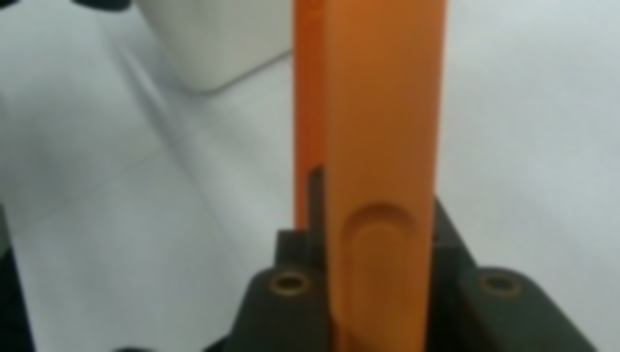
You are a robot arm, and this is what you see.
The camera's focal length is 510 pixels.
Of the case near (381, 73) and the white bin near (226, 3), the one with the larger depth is the white bin.
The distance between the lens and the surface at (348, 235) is 2.5 inches.
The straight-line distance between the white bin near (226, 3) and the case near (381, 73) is 10.0 inches.
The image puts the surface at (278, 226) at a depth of 10.5 inches.
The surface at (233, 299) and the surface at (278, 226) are 1.7 inches apart.
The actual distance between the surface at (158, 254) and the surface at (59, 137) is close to 5.1 inches.
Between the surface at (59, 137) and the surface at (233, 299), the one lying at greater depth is the surface at (59, 137).
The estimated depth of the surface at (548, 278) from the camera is 8.9 inches.
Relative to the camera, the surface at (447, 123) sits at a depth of 11.2 inches.
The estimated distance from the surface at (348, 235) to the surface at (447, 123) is 9.3 inches.
